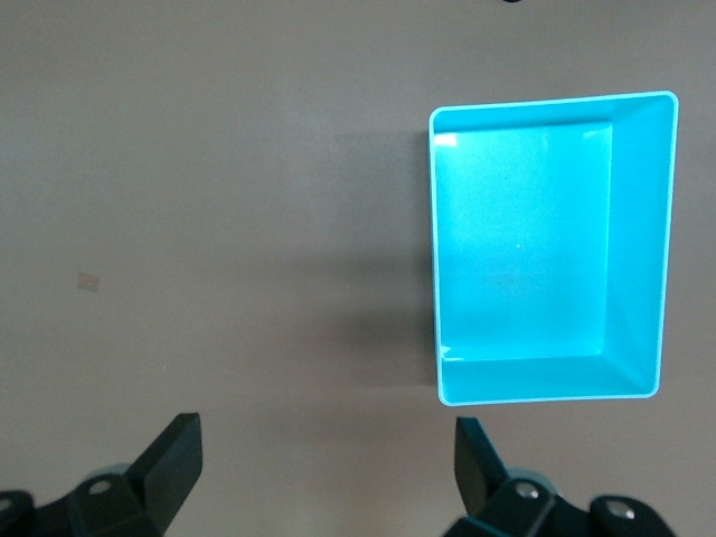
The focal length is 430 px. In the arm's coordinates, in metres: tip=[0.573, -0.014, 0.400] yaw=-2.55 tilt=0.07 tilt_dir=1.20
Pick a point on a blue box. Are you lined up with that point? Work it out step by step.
Blue box: at (527, 257)
Where the gripper would land: (366, 268)
Error right in the picture ~ 0.205 m
Error up in the picture ~ 0.014 m
Picture right, in the arm's axes = (cos(yaw), sin(yaw)) = (cos(-2.55), sin(-2.55)) = (-0.830, -0.558)
Picture up, in the arm's axes = (-sin(yaw), cos(yaw)) = (0.558, -0.830)
Move = error right * picture right + error up * picture up = 0.205 * (-0.830, -0.558) + 0.014 * (0.558, -0.830) = (-0.162, -0.126) m
Target = tip + move = (0.573, -0.014) + (-0.162, -0.126) = (0.411, -0.140) m
Distance to move = sqrt((-0.162)**2 + (-0.126)**2) = 0.205 m
Lined up (within 0.02 m)? 0.205 >= 0.02, so no
